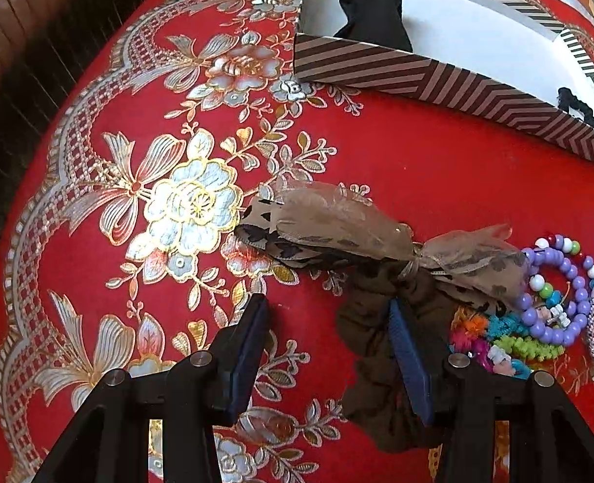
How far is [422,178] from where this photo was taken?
0.150 m

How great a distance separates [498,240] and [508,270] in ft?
0.048

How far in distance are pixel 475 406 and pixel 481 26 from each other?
1.110 ft

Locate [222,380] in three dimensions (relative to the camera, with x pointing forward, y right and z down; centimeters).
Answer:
(7.6, -2.2, 3.9)

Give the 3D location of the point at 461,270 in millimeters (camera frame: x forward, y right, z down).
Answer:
(110, 67, 12)

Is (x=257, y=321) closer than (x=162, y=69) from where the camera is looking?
Yes

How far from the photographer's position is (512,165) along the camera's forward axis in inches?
6.13

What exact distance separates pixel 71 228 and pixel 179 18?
197 millimetres

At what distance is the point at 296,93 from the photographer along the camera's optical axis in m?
0.167

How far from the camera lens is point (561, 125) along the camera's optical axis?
13.9cm

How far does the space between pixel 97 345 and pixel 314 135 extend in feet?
0.530

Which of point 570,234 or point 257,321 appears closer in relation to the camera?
point 257,321

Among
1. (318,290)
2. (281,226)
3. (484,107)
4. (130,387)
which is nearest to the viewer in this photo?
(130,387)

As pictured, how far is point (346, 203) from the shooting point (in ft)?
0.368

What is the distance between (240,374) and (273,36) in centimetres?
21.7

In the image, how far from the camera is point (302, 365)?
12.3 centimetres

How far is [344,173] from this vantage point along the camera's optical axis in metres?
0.150

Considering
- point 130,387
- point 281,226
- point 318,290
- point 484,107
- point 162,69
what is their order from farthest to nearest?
point 162,69 → point 484,107 → point 318,290 → point 281,226 → point 130,387

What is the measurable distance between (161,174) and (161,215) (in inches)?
0.94

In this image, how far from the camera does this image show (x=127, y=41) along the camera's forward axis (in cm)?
19.0

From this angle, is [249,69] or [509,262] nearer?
[509,262]

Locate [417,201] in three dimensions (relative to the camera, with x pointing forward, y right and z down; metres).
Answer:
(0.146, 0.062, -0.021)

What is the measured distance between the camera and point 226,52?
18.0 centimetres
